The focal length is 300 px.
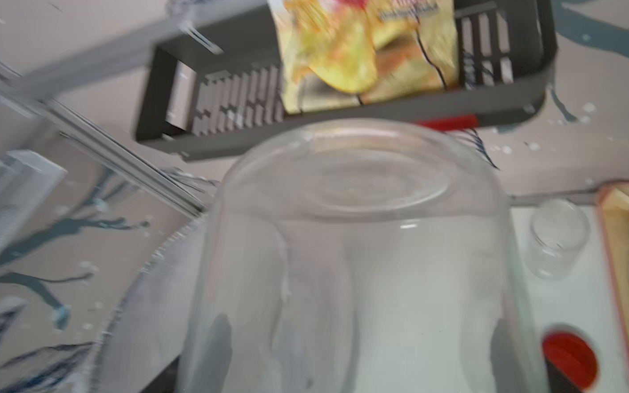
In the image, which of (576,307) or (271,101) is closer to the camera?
(271,101)

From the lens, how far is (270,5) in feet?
0.90

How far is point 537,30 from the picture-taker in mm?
191

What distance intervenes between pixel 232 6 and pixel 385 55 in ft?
0.63

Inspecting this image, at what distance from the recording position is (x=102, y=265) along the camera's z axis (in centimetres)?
74.3

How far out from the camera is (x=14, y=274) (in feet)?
2.08

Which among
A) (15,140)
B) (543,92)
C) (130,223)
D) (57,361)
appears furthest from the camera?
(130,223)

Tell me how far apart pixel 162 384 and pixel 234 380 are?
2.4 centimetres

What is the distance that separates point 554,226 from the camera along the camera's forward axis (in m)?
0.33

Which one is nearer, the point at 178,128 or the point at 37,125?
the point at 178,128

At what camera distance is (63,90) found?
616mm

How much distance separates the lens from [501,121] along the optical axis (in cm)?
20.8

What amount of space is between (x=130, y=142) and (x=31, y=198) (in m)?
0.20

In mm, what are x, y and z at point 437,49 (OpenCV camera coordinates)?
(89, -99, 198)

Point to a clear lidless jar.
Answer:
(360, 275)

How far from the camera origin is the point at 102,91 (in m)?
0.60

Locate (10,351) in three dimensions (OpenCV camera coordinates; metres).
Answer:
(-0.518, 0.246, 0.633)

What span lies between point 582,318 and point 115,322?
0.58 metres
